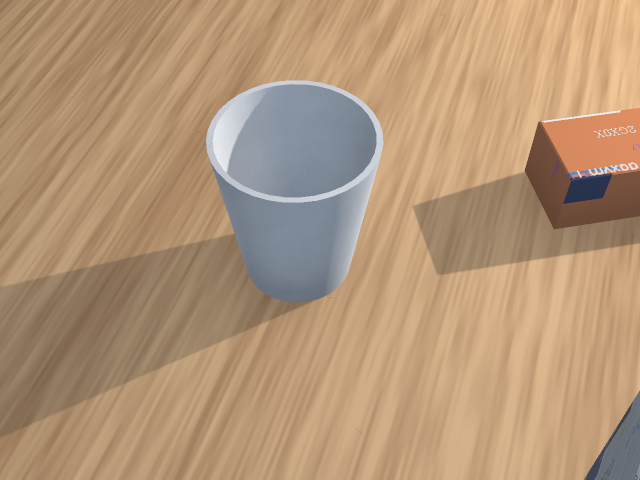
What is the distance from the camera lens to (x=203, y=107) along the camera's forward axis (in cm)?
51.6

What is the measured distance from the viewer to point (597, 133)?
44.3 centimetres

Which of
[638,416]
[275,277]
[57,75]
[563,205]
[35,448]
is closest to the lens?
[638,416]

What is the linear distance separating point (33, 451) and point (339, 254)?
16.8 cm

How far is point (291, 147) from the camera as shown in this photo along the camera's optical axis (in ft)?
1.368

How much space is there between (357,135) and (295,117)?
3.5cm

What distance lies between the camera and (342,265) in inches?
16.05

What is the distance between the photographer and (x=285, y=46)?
0.557 metres

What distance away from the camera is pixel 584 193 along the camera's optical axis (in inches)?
16.99

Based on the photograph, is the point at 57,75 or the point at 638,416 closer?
the point at 638,416

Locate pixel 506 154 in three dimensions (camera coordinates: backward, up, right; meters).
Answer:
(-0.490, 0.052, 0.113)

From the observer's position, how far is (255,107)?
1.291ft

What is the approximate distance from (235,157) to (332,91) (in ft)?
0.189

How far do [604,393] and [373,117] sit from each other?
17.2 centimetres

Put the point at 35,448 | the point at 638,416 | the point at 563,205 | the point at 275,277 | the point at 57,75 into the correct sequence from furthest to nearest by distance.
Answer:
the point at 57,75 > the point at 563,205 > the point at 275,277 > the point at 35,448 > the point at 638,416

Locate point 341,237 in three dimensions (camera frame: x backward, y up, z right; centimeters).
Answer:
(-38.0, 0.1, 1.0)

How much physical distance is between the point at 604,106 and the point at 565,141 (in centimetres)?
9.9

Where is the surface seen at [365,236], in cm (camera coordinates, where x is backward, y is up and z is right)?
(-44.8, 0.2, 2.5)

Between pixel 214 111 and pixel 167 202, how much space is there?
0.081 metres

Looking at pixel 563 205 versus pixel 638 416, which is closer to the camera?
pixel 638 416

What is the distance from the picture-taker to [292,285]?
404 mm

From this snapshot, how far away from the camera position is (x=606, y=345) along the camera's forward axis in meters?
0.404

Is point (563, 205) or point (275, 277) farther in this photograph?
point (563, 205)
